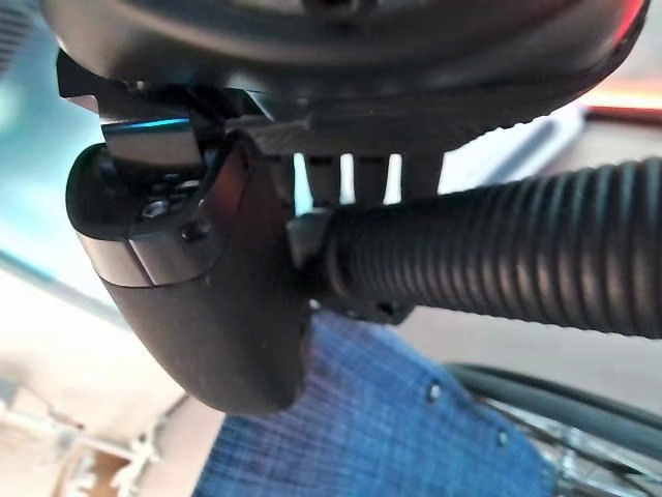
Between pixel column 403, row 399 and pixel column 248, row 143, which is at greater depth? Answer: Pixel column 403, row 399.
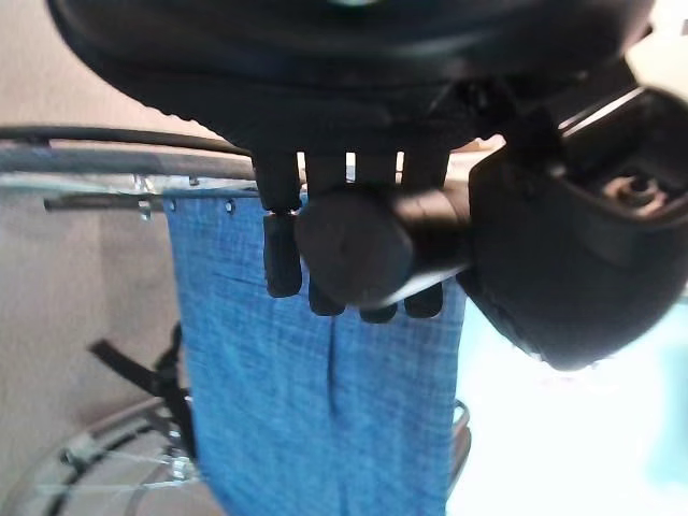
Between pixel column 82, row 165 and pixel column 472, row 91, which is at greater depth? Answer: Pixel column 82, row 165.
